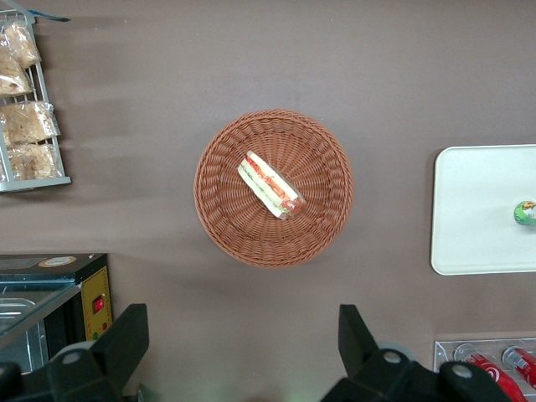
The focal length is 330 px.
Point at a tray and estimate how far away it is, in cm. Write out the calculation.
Pixel: (473, 210)
Opposite edges: (483, 146), (483, 273)
Size in pixels = 273 - 146 = 127 px
Real size ≈ 25.5 cm
Distance from the camera = focal length * real size / size in pixels = 330 * 25.5 / 127 = 66.3 cm
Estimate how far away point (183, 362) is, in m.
0.677
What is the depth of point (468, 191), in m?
0.627
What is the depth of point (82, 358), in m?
0.097
